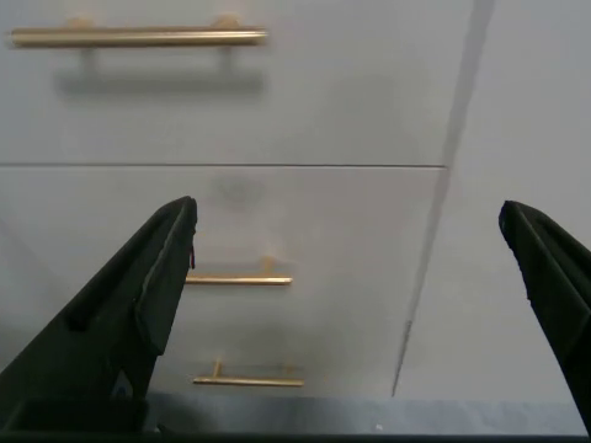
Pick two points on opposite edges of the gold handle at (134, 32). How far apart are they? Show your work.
Actual span ≈ 12.9 cm
Endpoints: (10, 34), (265, 30)
Apparent span = √((265 − 10)² + (34 − 30)²) = 255 px
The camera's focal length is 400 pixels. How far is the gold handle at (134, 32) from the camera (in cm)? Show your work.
Depth = focal length × actual span / apparent span = 400 × 12.9 / 255 = 20.2 cm
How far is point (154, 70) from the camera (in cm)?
23.8
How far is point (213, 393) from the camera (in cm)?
59.1
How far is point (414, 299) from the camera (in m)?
0.397
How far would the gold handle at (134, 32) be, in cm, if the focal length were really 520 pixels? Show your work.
Depth = focal length × actual span / apparent span = 520 × 12.9 / 255 = 26.3 cm
